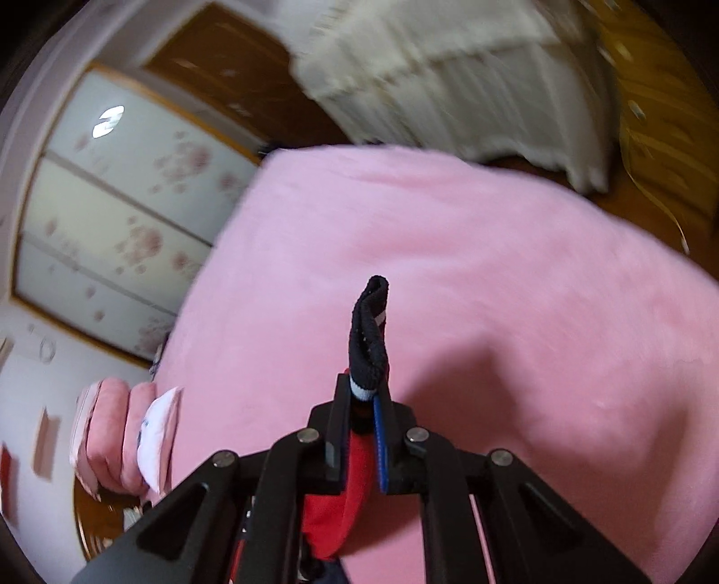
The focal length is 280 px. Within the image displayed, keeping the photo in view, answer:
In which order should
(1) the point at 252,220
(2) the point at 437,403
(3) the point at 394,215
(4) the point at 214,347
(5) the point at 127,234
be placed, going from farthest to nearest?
(5) the point at 127,234 > (1) the point at 252,220 > (4) the point at 214,347 > (3) the point at 394,215 > (2) the point at 437,403

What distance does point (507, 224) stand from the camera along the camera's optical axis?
0.222 meters

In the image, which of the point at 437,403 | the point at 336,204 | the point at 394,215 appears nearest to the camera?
the point at 437,403

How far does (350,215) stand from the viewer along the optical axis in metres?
0.403

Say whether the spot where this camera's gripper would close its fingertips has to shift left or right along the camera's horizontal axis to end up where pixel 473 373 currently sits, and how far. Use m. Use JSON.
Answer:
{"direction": "right", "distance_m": 0.087}

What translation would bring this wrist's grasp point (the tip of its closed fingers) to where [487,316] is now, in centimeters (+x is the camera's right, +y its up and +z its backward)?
(10.3, 3.1, -7.9)

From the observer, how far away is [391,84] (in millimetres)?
791

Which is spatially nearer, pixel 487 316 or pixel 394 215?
pixel 487 316

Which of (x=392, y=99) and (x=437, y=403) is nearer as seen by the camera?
(x=437, y=403)

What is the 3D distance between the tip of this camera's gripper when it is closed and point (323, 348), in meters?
0.210

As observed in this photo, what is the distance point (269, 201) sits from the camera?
0.797 m

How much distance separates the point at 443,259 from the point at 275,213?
578 millimetres

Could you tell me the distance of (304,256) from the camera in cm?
46.0

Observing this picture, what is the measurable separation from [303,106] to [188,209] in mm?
1413

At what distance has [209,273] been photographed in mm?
1084

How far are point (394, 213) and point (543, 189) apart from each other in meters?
0.186

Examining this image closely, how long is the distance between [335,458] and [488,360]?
16.4cm

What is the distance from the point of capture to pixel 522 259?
202 mm

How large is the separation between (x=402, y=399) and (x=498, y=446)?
95 millimetres

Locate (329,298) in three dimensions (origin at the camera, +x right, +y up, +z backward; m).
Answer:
(-0.039, 0.013, -0.363)

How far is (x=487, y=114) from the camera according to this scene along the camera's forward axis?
26.07 inches

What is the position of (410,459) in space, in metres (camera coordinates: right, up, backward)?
(0.014, -0.042, -0.068)

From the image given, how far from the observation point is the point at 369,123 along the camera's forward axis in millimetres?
1245

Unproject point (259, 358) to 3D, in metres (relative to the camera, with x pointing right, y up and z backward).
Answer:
(-0.174, -0.085, -0.453)

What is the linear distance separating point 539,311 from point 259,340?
0.437 m

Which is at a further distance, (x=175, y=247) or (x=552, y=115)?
(x=175, y=247)

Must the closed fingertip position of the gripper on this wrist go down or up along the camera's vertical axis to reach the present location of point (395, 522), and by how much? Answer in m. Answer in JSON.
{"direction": "down", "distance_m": 0.148}
